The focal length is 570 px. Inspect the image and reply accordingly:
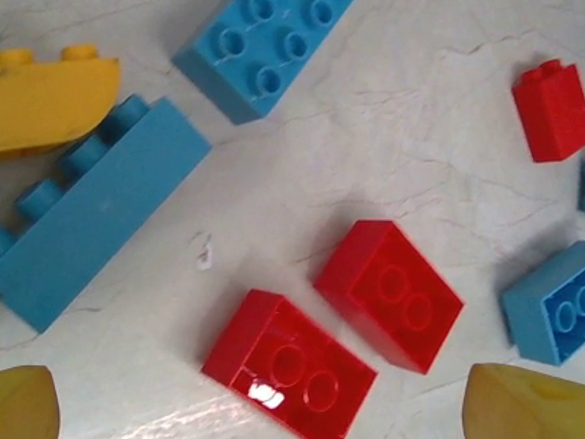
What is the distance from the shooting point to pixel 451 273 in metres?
0.25

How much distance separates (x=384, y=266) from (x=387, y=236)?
0.01 metres

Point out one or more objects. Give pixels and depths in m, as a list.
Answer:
- red lego (288, 373): 0.179 m

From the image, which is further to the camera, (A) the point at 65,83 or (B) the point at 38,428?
(A) the point at 65,83

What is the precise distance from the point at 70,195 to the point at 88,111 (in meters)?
0.02

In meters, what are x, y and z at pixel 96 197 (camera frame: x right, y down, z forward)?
(-0.048, -0.005, 0.134)

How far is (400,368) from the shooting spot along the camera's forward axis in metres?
0.23

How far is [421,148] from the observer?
0.24 m

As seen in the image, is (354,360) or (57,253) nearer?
(57,253)

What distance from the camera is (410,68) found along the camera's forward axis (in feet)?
0.77

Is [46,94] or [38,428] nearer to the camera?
[38,428]

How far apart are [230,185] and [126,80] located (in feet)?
0.16

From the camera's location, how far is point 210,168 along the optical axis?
0.18 m

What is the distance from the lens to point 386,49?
0.23 meters

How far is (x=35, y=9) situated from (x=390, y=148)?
0.456 feet

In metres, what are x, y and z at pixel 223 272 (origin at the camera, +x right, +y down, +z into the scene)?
(-0.023, 0.017, 0.188)

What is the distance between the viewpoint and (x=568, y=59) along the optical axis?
29.6 cm

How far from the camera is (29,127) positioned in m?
0.13
